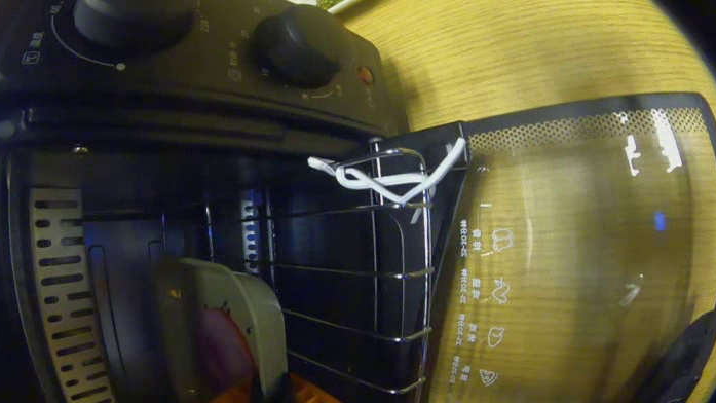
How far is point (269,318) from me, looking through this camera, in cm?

Approx. 12.8 centimetres

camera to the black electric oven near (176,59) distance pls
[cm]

Approx. 8.4 centimetres

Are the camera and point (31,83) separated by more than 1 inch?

Yes

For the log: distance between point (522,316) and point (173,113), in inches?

Approx. 7.1 inches

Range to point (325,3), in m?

Approx. 0.208 metres

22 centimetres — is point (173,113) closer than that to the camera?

Yes

